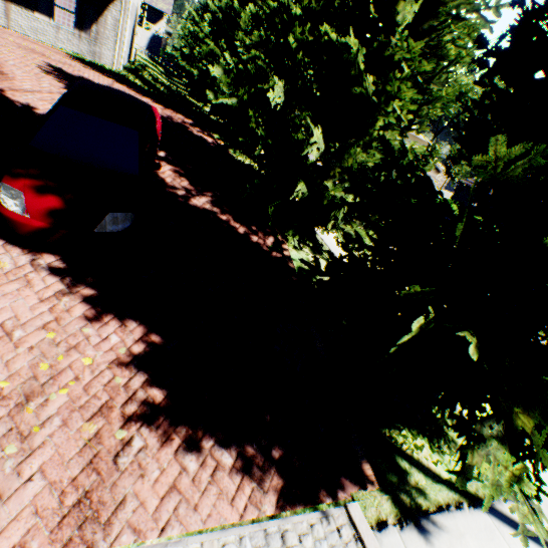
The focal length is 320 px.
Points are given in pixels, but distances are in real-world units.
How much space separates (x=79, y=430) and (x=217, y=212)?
5.45 m

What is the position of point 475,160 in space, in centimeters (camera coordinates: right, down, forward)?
(148, -84, 232)

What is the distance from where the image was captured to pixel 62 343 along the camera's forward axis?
408 cm

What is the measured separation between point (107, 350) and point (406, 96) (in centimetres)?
713

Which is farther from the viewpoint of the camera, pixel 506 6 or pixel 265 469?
pixel 506 6

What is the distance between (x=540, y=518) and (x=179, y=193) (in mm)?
8134

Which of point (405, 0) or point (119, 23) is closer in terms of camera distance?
point (405, 0)

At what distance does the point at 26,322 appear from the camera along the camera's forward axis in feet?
13.4

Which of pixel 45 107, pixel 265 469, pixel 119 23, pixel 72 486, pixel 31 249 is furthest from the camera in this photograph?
pixel 119 23

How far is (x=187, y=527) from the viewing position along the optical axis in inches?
131

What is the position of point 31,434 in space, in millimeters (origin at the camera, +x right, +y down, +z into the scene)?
(-2445, 1608, 3329)

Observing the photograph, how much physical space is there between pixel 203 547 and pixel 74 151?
18.5ft

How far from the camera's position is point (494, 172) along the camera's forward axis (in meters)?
2.42

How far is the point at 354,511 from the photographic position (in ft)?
13.2

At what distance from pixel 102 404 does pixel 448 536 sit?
460cm

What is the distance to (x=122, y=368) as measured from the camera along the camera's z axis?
4177 mm

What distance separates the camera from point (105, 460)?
11.3ft

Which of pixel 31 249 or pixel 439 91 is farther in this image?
pixel 439 91

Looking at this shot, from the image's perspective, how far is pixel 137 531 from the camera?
10.3ft

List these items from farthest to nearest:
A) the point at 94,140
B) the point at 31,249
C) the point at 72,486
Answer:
1. the point at 94,140
2. the point at 31,249
3. the point at 72,486

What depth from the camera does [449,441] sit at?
5603mm

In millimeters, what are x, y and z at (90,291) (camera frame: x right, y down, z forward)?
(-2698, 246, 4782)

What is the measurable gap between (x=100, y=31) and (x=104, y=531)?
21.2 m
